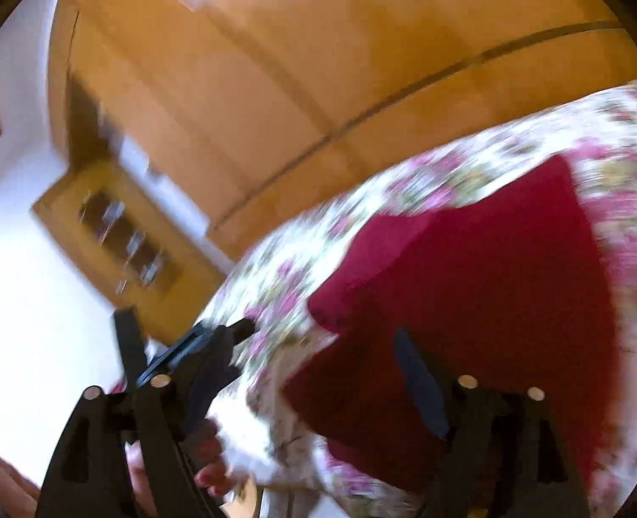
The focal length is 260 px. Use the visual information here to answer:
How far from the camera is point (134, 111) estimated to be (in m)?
0.741

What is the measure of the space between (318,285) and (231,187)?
62.6 cm

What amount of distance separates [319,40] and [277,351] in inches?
23.59

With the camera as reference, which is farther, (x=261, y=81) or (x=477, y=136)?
(x=261, y=81)

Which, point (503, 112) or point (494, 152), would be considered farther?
point (503, 112)

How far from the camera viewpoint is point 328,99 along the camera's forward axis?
0.523 metres

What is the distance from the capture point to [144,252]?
82.89 inches

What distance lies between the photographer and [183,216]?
222.0 cm

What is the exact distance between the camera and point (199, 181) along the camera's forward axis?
894 mm

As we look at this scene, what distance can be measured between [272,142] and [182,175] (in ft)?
1.580

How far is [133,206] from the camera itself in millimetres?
2079

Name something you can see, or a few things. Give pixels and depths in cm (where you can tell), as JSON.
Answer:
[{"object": "dark red garment", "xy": [481, 284]}, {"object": "floral bedspread", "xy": [397, 190], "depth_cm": 42.9}]

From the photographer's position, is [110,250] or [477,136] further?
[110,250]

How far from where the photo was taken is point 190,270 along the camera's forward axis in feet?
7.770

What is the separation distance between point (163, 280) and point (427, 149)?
2435 millimetres

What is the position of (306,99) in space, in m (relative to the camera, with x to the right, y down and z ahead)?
(-0.025, -0.379, 0.540)

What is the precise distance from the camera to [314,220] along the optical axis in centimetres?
61.4

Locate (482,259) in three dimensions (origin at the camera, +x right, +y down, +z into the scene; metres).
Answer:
(0.116, 0.000, 0.159)
